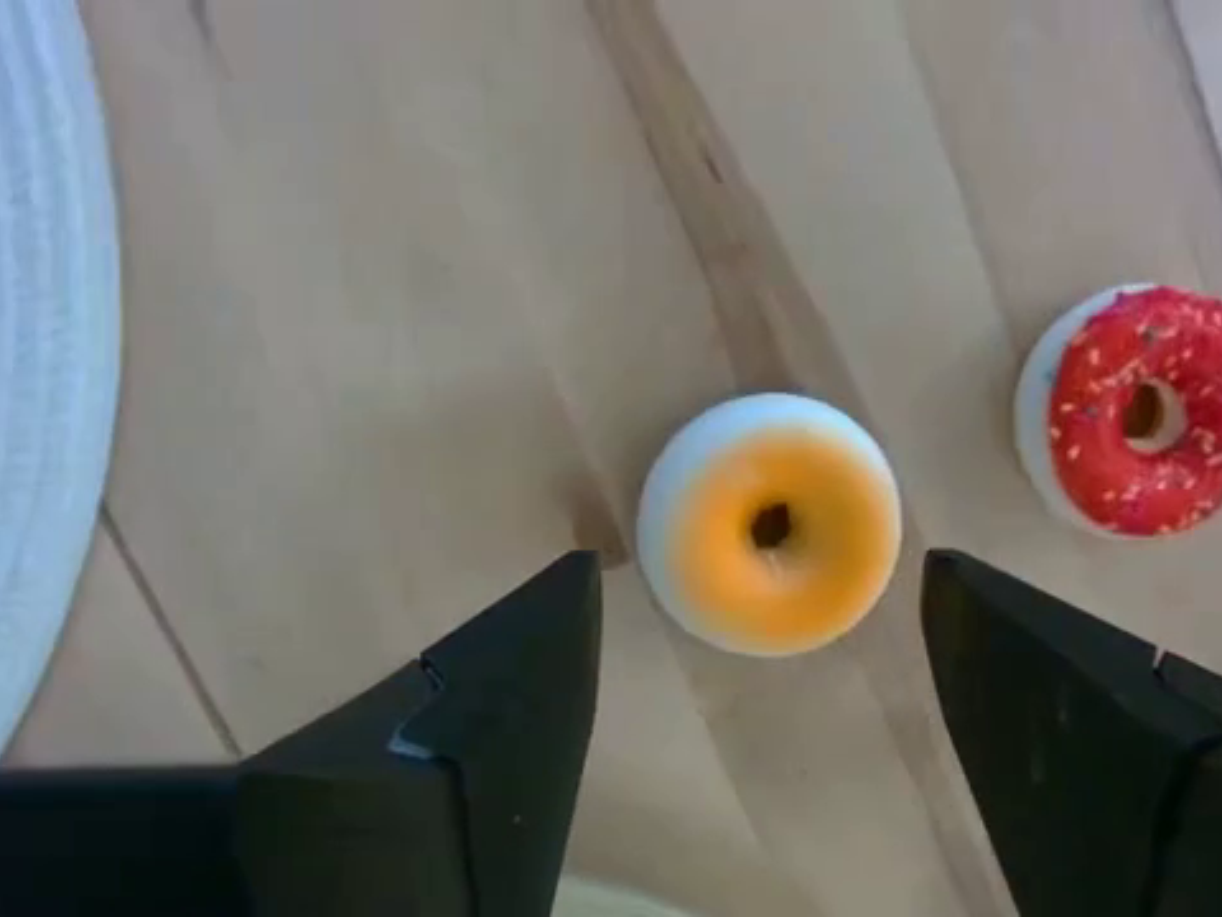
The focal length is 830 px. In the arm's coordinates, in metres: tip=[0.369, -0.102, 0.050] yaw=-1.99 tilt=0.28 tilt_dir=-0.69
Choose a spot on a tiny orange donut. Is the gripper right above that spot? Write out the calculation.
Tiny orange donut: pixel (767, 520)
Where the gripper would land: (741, 538)
Gap right in the image ≈ 0.006 m
Gap up in the image ≈ 0.002 m
Image right, in the arm's axes = (cos(yaw), sin(yaw)) = (cos(-1.99), sin(-1.99)) = (-0.407, -0.913)
Image up, in the arm's axes = (-sin(yaw), cos(yaw)) = (0.913, -0.407)
Move = gap right * image right + gap up * image up = 0.006 * (-0.407, -0.913) + 0.002 * (0.913, -0.407) = (-0.001, -0.006) m
Goal = tip + move = (0.369, -0.102) + (-0.001, -0.006) = (0.368, -0.108) m
Length of the move = sqrt((-0.001)^2 + (-0.006)^2) = 0.006 m
Lined up (within 0.02 m)? 0.006 < 0.02, so yes
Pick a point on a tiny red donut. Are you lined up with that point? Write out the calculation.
Tiny red donut: pixel (1144, 411)
Where the gripper would land: (741, 538)
Gap right in the image ≈ 0.078 m
Gap up in the image ≈ 0.023 m
Image right, in the arm's axes = (cos(yaw), sin(yaw)) = (cos(-1.99), sin(-1.99)) = (-0.407, -0.913)
Image up, in the arm's axes = (-sin(yaw), cos(yaw)) = (0.913, -0.407)
Move = gap right * image right + gap up * image up = 0.078 * (-0.407, -0.913) + 0.023 * (0.913, -0.407) = (-0.011, -0.081) m
Goal = tip + move = (0.369, -0.102) + (-0.011, -0.081) = (0.358, -0.183) m
Length of the move = sqrt((-0.011)^2 + (-0.081)^2) = 0.082 m
Lined up (within 0.02 m)? 0.082 >= 0.02, so no
